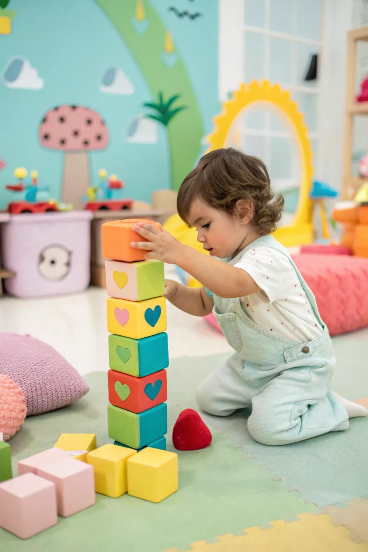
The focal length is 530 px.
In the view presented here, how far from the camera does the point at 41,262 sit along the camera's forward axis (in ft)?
7.40

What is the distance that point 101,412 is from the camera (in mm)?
1092

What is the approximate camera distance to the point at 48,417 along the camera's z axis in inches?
42.3

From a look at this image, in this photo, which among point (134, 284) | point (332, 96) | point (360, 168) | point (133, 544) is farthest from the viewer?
point (332, 96)

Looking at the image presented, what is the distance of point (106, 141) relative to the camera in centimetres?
267

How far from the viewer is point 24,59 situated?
240 centimetres

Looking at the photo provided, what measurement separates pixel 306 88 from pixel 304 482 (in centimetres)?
320

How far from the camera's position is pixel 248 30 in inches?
123

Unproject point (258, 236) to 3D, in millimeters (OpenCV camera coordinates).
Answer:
(143, -75, 1010)

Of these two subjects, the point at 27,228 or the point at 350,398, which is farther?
the point at 27,228

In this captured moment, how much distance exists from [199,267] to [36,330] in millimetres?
1057

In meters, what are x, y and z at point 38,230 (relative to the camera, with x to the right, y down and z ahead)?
(-0.61, -0.19, 2.21)

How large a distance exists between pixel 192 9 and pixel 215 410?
2.48 m

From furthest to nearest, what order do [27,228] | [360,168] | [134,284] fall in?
[360,168] → [27,228] → [134,284]

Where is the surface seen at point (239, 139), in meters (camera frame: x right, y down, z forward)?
(0.32, -0.77, 2.98)

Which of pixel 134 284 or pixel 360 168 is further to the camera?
pixel 360 168

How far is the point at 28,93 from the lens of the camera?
242 cm

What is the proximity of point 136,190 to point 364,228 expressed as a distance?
128cm

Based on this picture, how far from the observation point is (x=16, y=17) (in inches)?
92.7

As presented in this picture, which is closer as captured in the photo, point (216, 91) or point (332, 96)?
point (216, 91)

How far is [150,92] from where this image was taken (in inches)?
109

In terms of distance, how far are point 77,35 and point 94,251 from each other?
3.42 ft

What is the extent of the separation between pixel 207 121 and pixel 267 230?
7.08 feet
